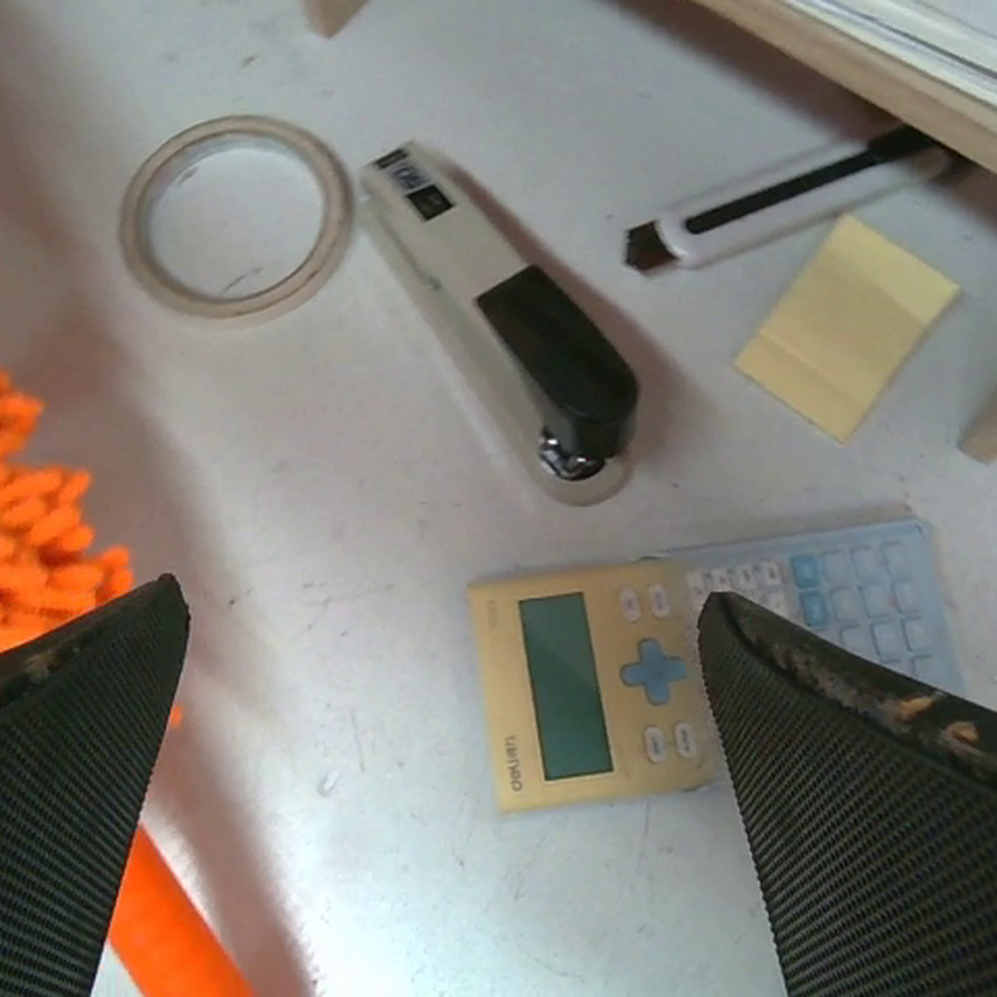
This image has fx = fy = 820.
| measured depth of the calculator at (860, 586) | 28 cm |
| the stapler at (547, 374) real-world length | 15 cm |
